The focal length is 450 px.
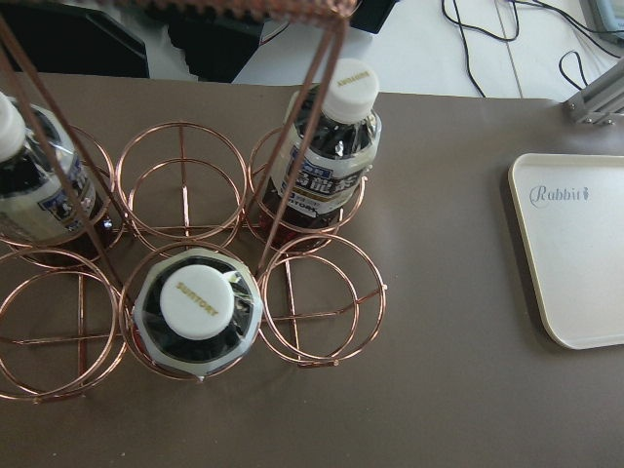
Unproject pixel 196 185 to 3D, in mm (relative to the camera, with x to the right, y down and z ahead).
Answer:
(-110, -48, 431)

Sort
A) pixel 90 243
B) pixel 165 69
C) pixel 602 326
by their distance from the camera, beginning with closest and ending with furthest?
pixel 90 243 < pixel 602 326 < pixel 165 69

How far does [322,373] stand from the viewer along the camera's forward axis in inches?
16.08

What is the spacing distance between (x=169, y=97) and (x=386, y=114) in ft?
0.764

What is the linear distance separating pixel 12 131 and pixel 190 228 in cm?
22.6

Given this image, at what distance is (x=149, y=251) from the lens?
402 mm

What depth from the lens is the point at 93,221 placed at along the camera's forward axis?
0.932 feet

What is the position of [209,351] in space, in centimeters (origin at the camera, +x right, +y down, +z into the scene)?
(-4.9, 5.4, 21.5)

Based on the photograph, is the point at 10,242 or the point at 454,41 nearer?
the point at 10,242

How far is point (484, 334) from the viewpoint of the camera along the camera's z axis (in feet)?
1.510

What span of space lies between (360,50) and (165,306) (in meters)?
0.570

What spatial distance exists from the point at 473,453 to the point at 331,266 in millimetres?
222

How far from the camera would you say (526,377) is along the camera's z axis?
0.458 meters

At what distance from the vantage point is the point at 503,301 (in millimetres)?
477

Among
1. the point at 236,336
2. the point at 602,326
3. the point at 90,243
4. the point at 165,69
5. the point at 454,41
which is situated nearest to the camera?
the point at 236,336

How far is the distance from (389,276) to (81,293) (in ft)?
0.916

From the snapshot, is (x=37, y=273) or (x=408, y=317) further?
(x=408, y=317)

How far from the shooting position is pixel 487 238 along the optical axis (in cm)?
49.5

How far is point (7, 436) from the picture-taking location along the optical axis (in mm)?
337

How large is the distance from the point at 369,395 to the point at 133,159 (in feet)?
1.009

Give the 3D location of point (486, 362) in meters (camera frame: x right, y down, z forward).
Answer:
(0.173, 0.125, 0.452)

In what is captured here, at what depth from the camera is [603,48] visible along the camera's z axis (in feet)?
2.627

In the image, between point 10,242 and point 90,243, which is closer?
point 10,242
